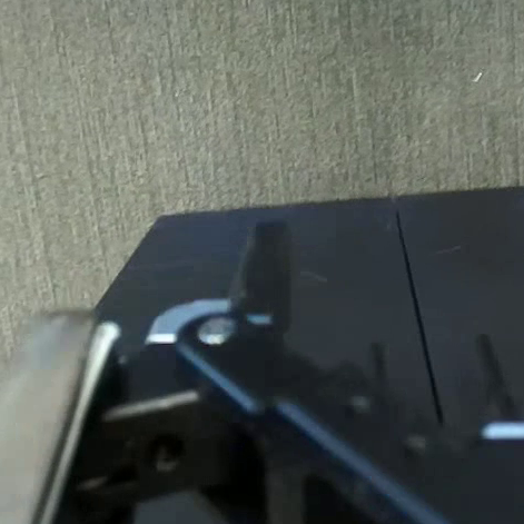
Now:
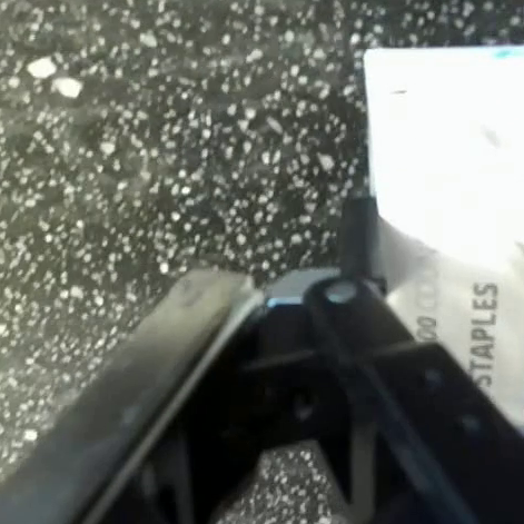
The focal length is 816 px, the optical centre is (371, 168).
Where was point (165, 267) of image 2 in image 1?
out of view
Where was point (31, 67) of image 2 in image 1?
out of view
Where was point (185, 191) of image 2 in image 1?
out of view
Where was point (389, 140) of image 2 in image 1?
out of view
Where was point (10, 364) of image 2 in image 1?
out of view
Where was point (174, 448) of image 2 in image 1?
on the gripper
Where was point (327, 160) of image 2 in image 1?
out of view
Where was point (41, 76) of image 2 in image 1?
out of view
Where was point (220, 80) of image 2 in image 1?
out of view
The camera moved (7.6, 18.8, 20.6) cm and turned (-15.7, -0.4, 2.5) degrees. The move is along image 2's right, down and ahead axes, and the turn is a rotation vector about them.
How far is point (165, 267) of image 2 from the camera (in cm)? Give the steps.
Same point in image 1: out of view, so can't triangulate
Depth by eye ≈ 22.1 cm
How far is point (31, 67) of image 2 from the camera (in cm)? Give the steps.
Same point in image 1: out of view, so can't triangulate
Depth by eye ≈ 19.2 cm
